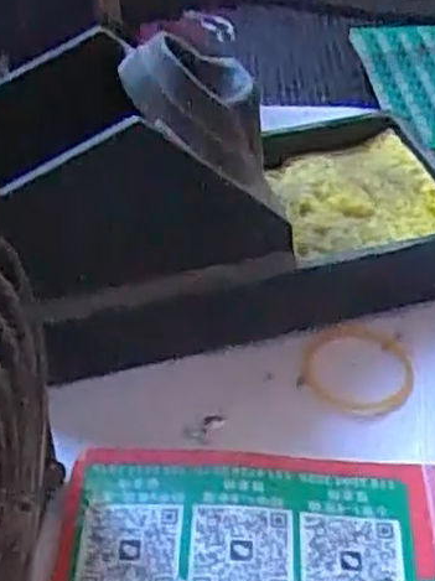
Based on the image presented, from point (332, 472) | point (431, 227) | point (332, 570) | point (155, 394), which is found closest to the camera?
point (332, 570)

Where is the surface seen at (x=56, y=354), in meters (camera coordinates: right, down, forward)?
(-0.046, 0.018, 0.244)

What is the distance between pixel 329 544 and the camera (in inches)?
8.06

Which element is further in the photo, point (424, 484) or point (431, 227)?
point (431, 227)

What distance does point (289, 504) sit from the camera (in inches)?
8.31

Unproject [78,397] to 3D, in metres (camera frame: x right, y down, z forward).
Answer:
(-0.039, 0.030, 0.242)

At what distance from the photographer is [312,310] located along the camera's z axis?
25.5 centimetres

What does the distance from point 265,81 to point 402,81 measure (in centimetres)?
6.4

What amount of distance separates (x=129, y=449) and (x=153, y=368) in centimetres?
3.1

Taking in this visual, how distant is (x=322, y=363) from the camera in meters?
0.251

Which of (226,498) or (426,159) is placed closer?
(226,498)

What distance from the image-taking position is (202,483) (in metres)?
0.214

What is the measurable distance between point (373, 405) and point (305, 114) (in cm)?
14.7

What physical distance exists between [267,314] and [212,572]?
0.081m

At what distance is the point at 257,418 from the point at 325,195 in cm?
7.9

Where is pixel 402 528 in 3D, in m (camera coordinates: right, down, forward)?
(0.045, 0.058, 0.209)

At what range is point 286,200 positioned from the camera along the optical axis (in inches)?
10.82

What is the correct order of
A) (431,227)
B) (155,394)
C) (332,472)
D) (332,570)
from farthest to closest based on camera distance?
(431,227), (155,394), (332,472), (332,570)

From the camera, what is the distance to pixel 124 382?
0.807ft

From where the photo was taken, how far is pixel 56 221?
228mm

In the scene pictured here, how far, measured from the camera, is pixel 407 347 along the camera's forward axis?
256mm

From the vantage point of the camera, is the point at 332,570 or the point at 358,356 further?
the point at 358,356

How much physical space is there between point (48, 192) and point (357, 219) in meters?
0.098
